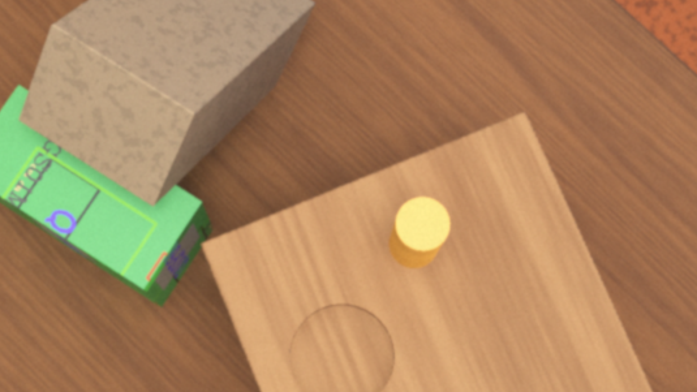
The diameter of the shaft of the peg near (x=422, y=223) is 16 millimeters.
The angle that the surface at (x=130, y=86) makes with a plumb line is 45°.
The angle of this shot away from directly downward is 11°.
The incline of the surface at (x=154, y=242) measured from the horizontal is 0°.
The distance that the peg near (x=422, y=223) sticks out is 40 millimeters.
